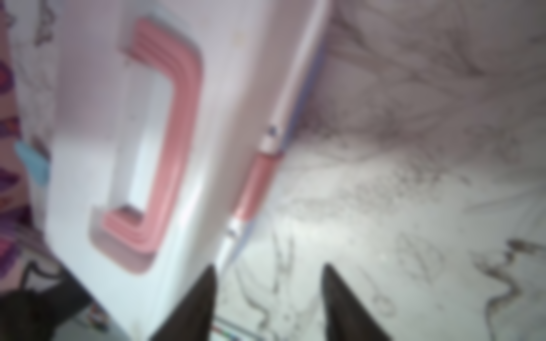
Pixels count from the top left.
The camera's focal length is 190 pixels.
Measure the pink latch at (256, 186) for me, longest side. around 50 millimetres
